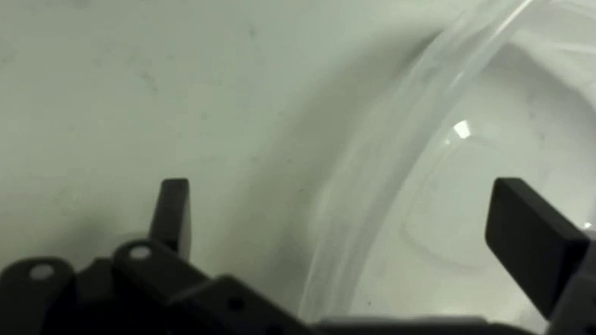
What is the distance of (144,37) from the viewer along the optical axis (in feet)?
0.58

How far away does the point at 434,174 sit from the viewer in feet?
0.76

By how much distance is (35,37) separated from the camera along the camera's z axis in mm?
165

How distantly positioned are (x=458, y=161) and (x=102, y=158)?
0.462 ft

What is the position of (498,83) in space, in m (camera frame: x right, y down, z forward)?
(0.079, -0.034, 0.231)

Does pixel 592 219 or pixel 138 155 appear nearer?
pixel 138 155

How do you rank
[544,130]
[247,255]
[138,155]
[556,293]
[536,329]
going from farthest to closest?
[536,329] > [544,130] > [247,255] > [138,155] > [556,293]

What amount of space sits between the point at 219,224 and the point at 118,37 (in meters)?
0.08

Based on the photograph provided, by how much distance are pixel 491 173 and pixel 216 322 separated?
0.597 feet

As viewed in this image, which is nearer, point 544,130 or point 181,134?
point 181,134

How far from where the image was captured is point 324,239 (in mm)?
223

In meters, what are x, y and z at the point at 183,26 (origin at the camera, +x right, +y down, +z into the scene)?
(-0.038, -0.047, 0.180)

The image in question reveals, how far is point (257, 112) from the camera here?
19.7cm

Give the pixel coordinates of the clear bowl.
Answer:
(508,151)

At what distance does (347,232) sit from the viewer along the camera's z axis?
0.23 metres

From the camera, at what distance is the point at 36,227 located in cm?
18.1

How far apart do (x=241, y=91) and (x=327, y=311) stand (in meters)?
0.10

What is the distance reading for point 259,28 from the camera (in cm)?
18.9
